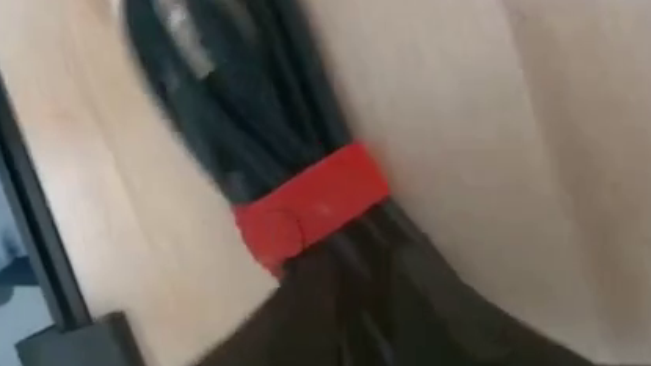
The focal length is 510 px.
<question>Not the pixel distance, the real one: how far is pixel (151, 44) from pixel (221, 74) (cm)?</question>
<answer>approximately 1.6 centimeters</answer>
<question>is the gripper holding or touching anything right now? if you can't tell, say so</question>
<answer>can't tell for sure</answer>
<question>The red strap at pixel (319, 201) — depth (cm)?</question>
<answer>approximately 9.7 centimeters</answer>
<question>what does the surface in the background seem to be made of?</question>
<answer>It looks like light-coloured wood or a wood-effect laminate.</answer>
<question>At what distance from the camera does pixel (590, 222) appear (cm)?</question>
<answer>approximately 8.3 centimeters</answer>
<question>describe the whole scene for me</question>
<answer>A blurry close-up of a bundle of black cable held together by a red strap, lying over a pale wood-look surface. Dark shapes cover the bottom of the frame below the strap. A black edge or frame piece runs down the left side, with a bluish-grey area beyond it.</answer>
